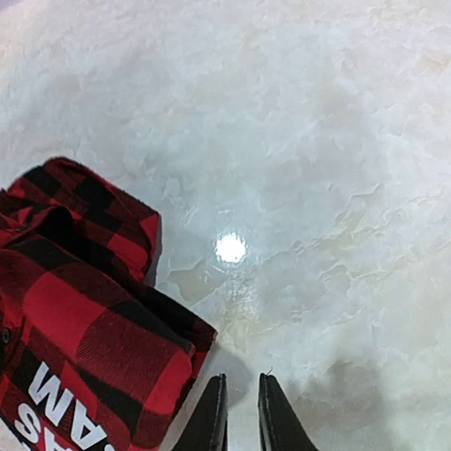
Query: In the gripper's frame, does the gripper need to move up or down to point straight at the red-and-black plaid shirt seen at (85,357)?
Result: Down
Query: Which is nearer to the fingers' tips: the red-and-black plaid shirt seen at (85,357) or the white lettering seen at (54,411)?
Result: The red-and-black plaid shirt
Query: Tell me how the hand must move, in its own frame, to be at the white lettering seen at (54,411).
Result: Left by 13.3 cm; down by 10.8 cm; forward by 4.2 cm
